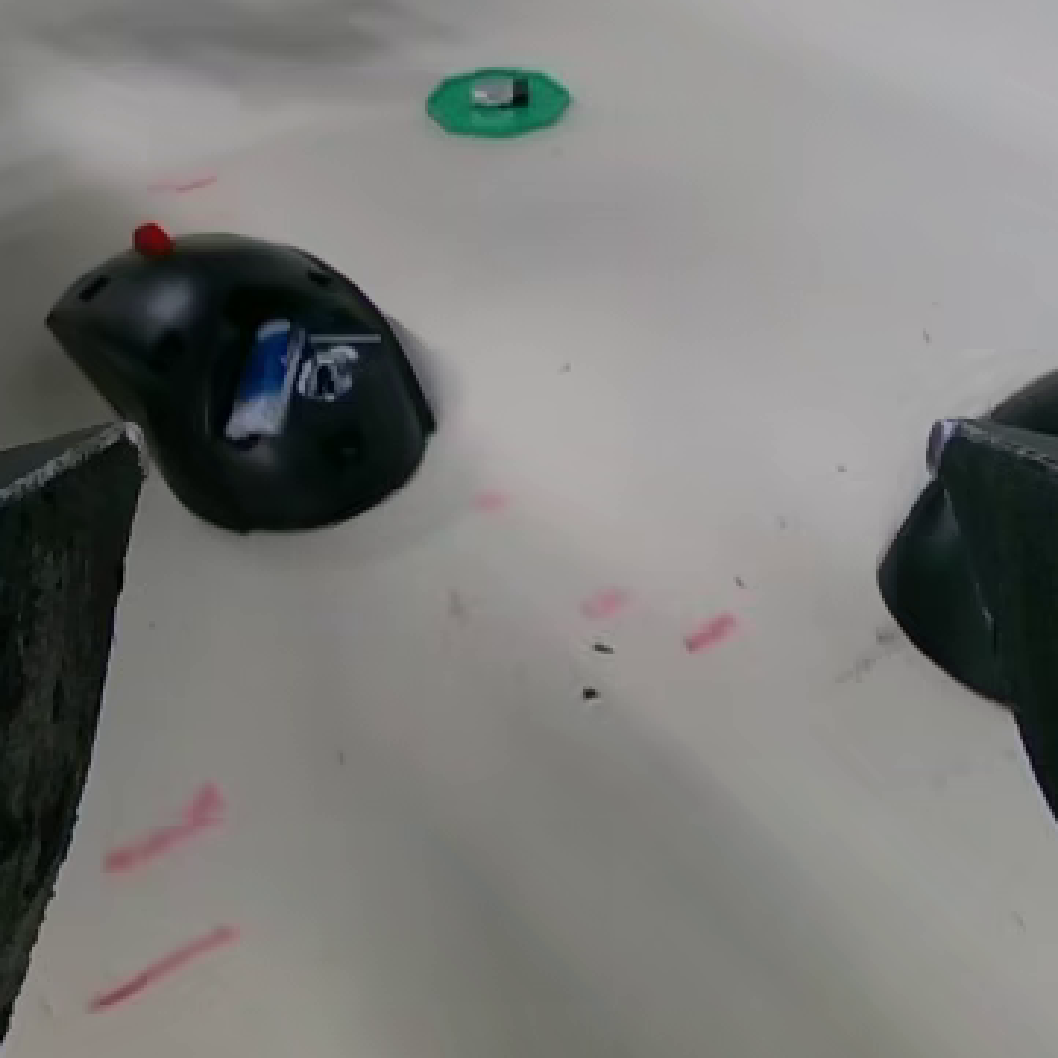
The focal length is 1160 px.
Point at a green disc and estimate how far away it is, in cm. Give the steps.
Position in the image: (458, 109)
Opposite edges: (429, 102), (567, 102)
Span in pixels = 567 - 429 = 138 px
Actual span: about 4.5 cm
Distance = focal length * actual span / span in pixels = 1160 * 4.5 / 138 = 37.8 cm
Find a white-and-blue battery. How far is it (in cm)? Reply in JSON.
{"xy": [262, 408], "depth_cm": 23.5}
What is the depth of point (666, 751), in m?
0.19
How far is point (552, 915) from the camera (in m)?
0.17
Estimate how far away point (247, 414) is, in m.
0.23
